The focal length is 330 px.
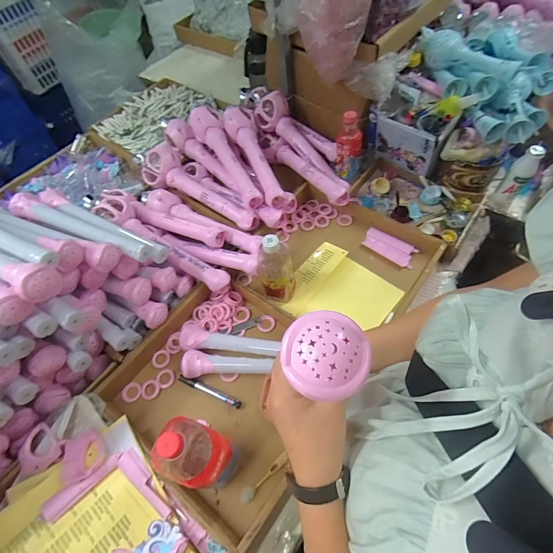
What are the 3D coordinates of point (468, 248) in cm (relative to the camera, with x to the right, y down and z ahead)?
(44.1, -6.4, 75.9)

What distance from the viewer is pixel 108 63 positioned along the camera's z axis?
149.8 cm

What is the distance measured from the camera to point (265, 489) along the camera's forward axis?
0.541 m

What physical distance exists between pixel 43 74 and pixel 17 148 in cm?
42.7

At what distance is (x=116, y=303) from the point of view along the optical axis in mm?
656

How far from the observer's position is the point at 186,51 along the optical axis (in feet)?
4.253

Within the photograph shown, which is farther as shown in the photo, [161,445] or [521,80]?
[521,80]

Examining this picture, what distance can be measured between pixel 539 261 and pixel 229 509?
1.810 feet

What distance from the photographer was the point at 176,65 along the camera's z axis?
122.4 cm

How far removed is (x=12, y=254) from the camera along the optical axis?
1.621 feet

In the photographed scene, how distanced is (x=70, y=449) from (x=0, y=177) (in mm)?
1924

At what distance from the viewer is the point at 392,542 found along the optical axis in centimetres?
20.6

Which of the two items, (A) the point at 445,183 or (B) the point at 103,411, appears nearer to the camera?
(B) the point at 103,411

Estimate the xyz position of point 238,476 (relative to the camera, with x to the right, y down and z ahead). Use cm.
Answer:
(-6.4, 33.8, 55.9)

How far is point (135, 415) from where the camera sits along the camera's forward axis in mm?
631

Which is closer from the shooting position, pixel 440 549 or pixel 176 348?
pixel 440 549

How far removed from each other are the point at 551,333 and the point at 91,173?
1093 millimetres

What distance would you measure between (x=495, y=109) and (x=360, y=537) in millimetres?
877

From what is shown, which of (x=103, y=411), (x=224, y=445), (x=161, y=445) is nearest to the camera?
(x=161, y=445)

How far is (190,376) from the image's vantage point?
25.01 inches

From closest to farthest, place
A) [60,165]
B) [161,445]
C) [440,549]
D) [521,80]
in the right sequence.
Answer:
[440,549] → [161,445] → [521,80] → [60,165]

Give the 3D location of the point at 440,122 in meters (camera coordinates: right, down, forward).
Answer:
(0.344, -0.324, 0.693)

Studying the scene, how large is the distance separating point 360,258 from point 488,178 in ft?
1.191
